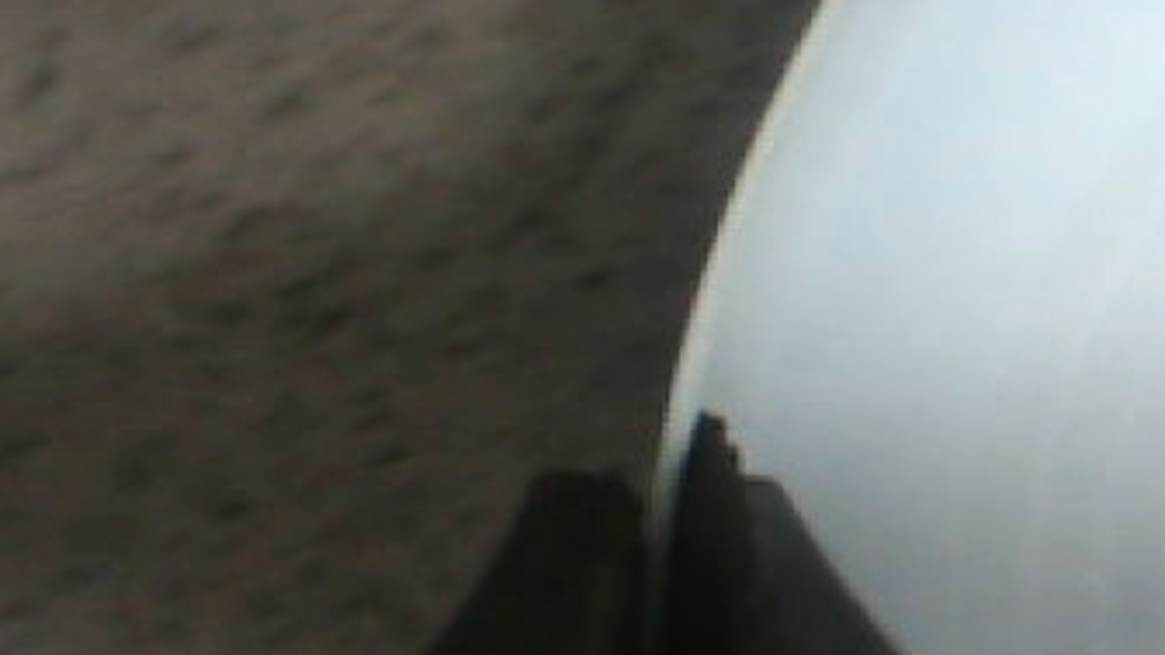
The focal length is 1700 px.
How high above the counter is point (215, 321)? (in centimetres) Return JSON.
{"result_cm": 0.0}
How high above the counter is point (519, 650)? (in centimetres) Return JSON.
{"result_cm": 7.2}
